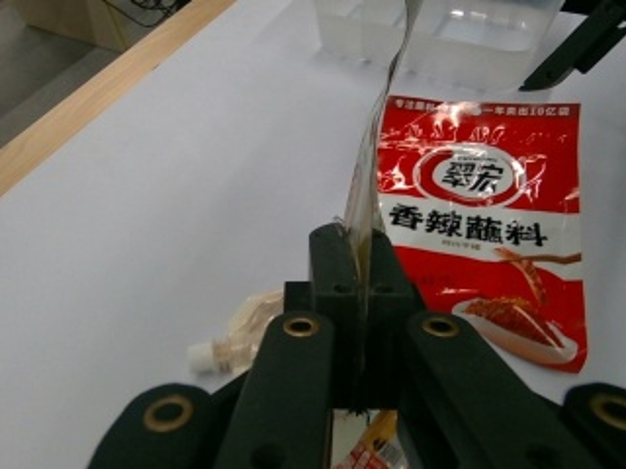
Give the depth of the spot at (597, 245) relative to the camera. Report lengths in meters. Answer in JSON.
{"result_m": 0.310}
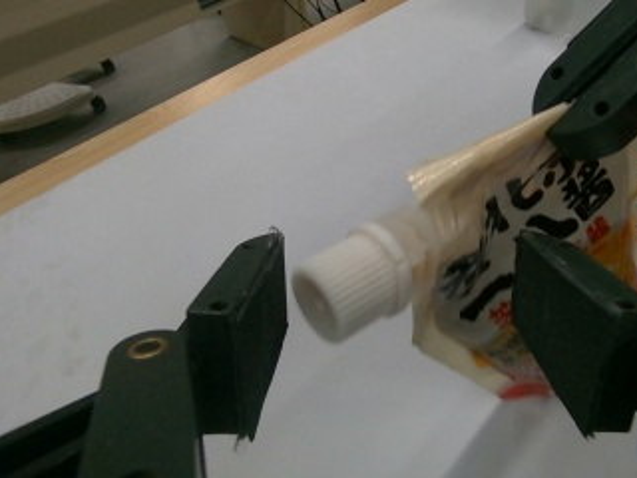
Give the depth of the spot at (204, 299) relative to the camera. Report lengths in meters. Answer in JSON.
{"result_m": 0.076}
